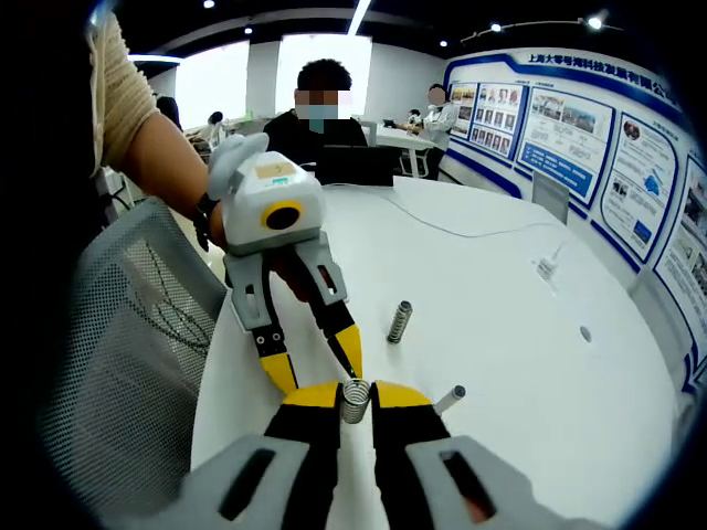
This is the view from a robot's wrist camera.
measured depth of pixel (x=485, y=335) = 10 in.
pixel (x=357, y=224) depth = 18 in.
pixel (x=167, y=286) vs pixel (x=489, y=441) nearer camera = Pixel (x=489, y=441).
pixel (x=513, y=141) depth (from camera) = 80 in.
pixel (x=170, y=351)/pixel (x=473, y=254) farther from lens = Pixel (x=473, y=254).
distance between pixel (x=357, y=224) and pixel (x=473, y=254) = 9 in.
